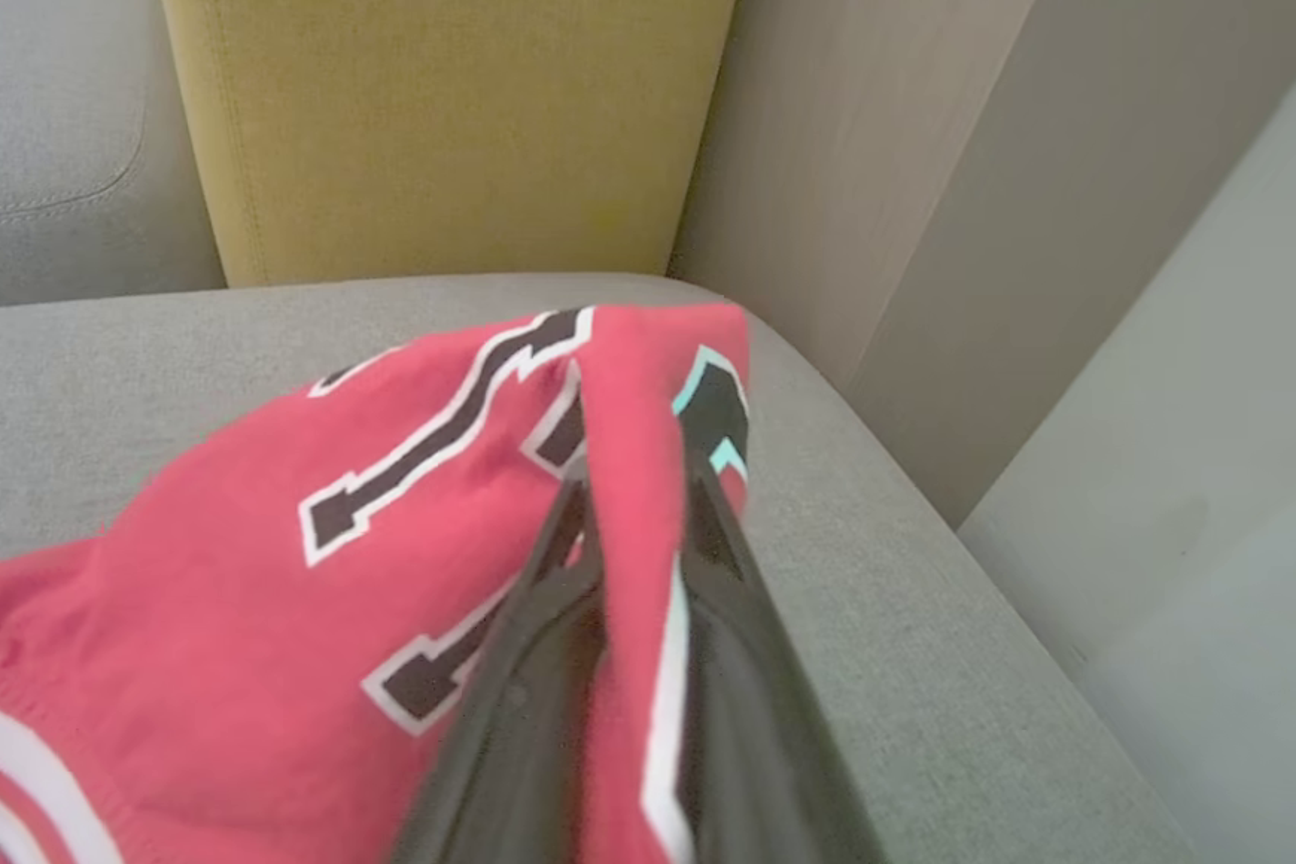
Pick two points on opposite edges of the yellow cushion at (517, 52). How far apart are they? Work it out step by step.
Physical span: about 29.3 cm
Opposite edges: (173, 52), (723, 52)
Span in the image = 723 - 173 = 550 px
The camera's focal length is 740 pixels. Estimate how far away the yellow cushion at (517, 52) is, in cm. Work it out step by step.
Distance = focal length * physical span / span in the image = 740 * 29.3 / 550 = 39.4 cm
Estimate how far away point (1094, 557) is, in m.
0.494
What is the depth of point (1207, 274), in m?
0.425
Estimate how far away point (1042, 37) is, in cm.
29.5
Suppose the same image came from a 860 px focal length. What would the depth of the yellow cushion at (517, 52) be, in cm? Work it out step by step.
Distance = focal length * physical span / span in the image = 860 * 29.3 / 550 = 45.8 cm
